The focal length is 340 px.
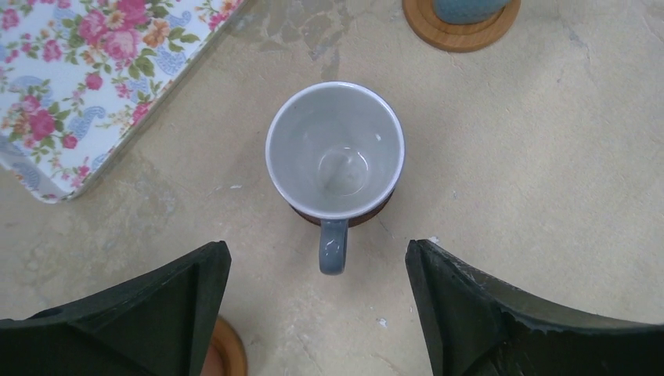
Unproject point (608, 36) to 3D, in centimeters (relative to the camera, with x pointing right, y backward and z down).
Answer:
(20.6, -25.3, -11.7)

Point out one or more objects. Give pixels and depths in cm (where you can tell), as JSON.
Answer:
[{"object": "small grey-blue mug", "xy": [335, 150]}, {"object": "dark brown coaster", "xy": [364, 218]}, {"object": "floral tray", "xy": [70, 78], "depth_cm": 28.2}]

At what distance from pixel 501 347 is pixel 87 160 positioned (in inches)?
12.63

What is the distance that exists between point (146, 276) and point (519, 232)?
238 millimetres

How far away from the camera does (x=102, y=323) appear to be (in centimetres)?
6.9

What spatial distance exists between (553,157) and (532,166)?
1.8 centimetres

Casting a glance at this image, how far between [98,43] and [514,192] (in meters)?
0.358

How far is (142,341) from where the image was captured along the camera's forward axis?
8.2 centimetres

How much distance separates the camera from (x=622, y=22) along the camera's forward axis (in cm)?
25.3

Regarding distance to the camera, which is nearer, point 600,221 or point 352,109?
point 352,109

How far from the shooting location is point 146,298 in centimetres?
8.4

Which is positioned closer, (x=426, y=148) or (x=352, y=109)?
(x=352, y=109)

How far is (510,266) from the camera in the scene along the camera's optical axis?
0.794 feet

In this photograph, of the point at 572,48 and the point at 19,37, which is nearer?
the point at 572,48

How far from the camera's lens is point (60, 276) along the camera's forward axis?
269 millimetres

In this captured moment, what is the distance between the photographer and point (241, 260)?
0.258 meters

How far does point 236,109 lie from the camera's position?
27.1 cm

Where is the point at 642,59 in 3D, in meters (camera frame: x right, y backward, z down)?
(0.228, -0.249, -0.099)
